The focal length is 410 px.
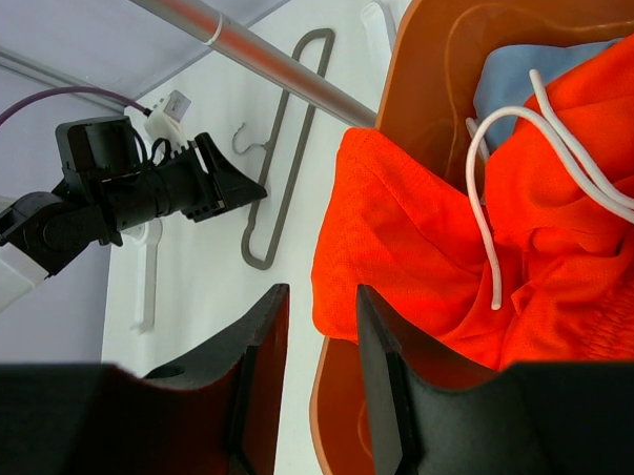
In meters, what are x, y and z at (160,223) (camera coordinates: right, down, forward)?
(-0.286, -0.026, 0.756)

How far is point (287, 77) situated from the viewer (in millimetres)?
316

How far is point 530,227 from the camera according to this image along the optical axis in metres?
0.241

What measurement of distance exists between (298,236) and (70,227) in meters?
0.257

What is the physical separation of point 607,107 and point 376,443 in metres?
0.236

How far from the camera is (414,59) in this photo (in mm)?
296

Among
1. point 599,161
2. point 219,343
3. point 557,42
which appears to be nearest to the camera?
point 219,343

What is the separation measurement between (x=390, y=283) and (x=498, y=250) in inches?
3.49

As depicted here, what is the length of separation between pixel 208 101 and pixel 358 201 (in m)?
0.542

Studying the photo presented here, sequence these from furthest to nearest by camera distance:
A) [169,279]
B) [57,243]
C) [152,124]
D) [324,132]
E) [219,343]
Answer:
[169,279] > [324,132] > [152,124] > [57,243] > [219,343]

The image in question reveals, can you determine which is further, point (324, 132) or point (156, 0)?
point (324, 132)

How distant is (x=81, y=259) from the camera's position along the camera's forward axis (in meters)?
0.866

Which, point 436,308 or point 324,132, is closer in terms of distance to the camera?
point 436,308

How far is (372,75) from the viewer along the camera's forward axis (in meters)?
0.507

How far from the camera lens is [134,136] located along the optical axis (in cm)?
44.0

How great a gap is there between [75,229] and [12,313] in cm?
51.5

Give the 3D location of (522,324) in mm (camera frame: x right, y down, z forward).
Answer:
(123, 52, 243)

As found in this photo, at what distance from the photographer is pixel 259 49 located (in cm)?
29.3

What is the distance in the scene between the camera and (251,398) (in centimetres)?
7.8

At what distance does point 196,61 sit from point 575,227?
0.763 m

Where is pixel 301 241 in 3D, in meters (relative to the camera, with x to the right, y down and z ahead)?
(-0.020, 0.005, 0.538)

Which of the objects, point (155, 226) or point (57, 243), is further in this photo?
point (155, 226)

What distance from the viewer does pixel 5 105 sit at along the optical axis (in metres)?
0.795
